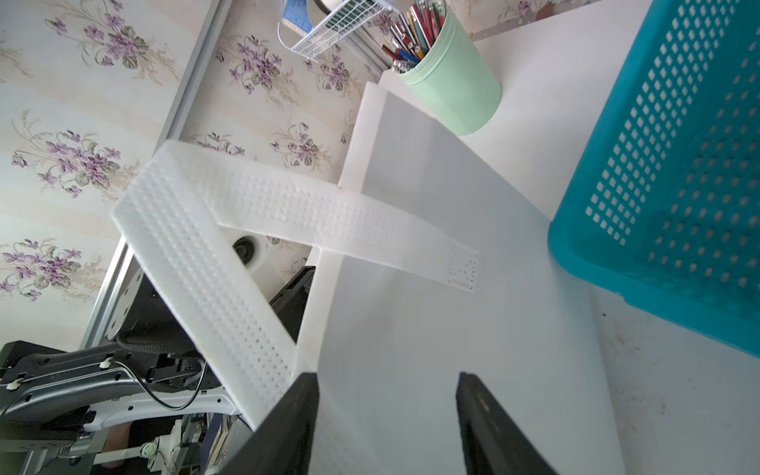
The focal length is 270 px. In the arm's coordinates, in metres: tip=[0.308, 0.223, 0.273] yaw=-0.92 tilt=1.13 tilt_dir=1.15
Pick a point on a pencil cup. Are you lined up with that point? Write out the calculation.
Pencil cup: pixel (452, 81)
Going straight down, the gripper lands at: (505, 384)
Offset right in the picture: about -0.038 m
Offset up in the picture: about 0.357 m
Picture right, in the arm's axes = (cos(yaw), sin(yaw)) = (cos(-0.92), sin(-0.92)) = (0.606, -0.796)
Picture up, in the arm's axes = (-sin(yaw), cos(yaw)) = (0.796, 0.606)
Move = offset right * picture right + offset up * picture up = -0.038 * (0.606, -0.796) + 0.357 * (0.796, 0.606) = (0.261, 0.247) m
Target = tip + move = (0.308, 0.223) + (0.261, 0.247) = (0.569, 0.470) m
Distance to move = sqrt(0.261^2 + 0.247^2) = 0.359 m
Lined up (within 0.02 m)? 0.359 >= 0.02, so no
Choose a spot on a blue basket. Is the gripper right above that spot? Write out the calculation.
Blue basket: pixel (655, 228)
Going straight down, the gripper lands at: (505, 384)
Offset right in the picture: about 0.096 m
Offset up in the picture: about 0.124 m
Picture right, in the arm's axes = (cos(yaw), sin(yaw)) = (cos(-0.92), sin(-0.92)) = (0.606, -0.796)
Picture up, in the arm's axes = (-sin(yaw), cos(yaw)) = (0.796, 0.606)
Move = offset right * picture right + offset up * picture up = 0.096 * (0.606, -0.796) + 0.124 * (0.796, 0.606) = (0.157, -0.001) m
Target = tip + move = (0.308, 0.223) + (0.157, -0.001) = (0.465, 0.222) m
Distance to move = sqrt(0.157^2 + (-0.001)^2) = 0.157 m
Lined up (within 0.02 m)? 0.157 >= 0.02, so no
